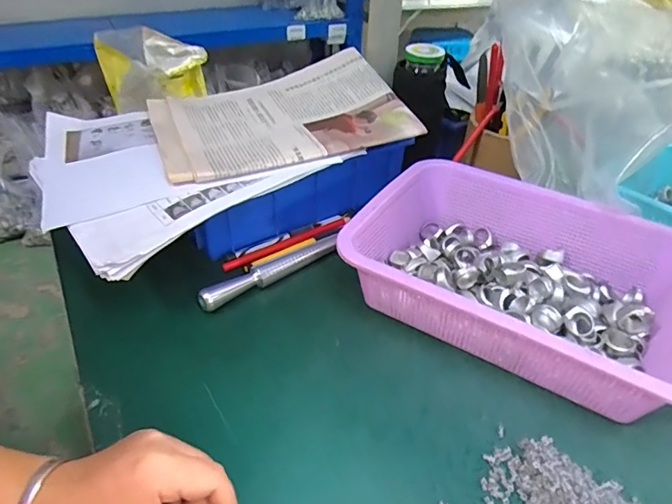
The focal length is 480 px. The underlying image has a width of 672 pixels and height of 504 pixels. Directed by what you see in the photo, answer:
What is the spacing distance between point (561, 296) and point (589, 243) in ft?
0.30

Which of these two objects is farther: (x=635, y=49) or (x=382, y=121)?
(x=635, y=49)

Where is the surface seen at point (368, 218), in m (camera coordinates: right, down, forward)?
(0.031, -0.032, 0.461)

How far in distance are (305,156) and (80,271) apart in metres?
0.25

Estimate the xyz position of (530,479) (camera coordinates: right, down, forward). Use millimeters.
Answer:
(138, 161, 340)

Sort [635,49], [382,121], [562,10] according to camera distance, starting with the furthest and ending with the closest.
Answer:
[635,49] > [562,10] > [382,121]

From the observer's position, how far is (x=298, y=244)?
537mm

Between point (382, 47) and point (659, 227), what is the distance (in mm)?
375

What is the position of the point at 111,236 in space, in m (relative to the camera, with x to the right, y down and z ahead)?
(-0.212, -0.015, 0.453)

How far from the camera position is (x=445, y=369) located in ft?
1.40

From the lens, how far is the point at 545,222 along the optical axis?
51.7cm

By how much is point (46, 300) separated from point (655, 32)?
177.9 cm

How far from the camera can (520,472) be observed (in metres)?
0.35

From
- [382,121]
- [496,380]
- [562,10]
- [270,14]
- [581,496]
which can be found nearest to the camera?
[581,496]

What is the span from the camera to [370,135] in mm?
540

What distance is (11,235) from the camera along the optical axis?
2065 mm

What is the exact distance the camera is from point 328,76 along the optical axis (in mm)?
620

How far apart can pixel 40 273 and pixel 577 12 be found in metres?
1.76

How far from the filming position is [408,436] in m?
0.37

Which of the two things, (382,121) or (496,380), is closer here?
(496,380)

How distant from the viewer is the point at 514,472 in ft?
1.14

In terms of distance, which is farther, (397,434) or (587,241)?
(587,241)

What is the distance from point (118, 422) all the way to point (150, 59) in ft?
6.94
